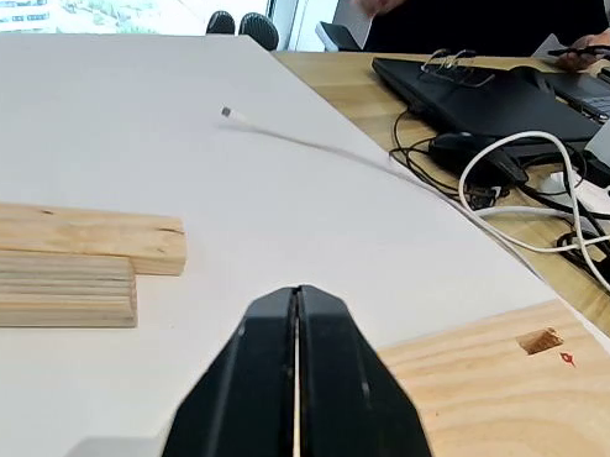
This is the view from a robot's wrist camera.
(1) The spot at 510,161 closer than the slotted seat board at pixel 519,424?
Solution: No.
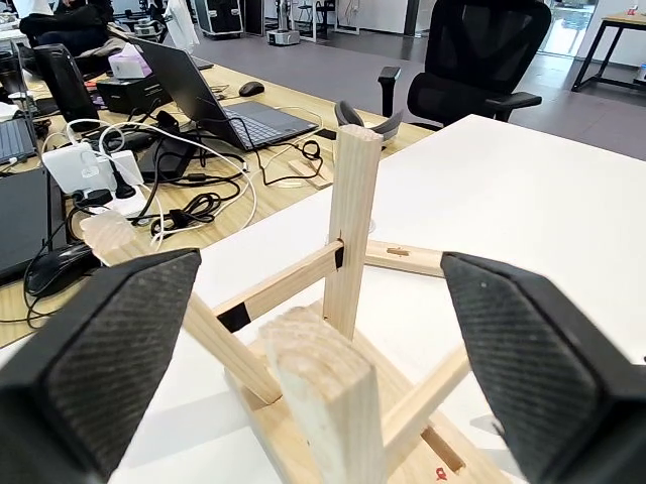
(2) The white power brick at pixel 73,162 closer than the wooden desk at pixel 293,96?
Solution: Yes.
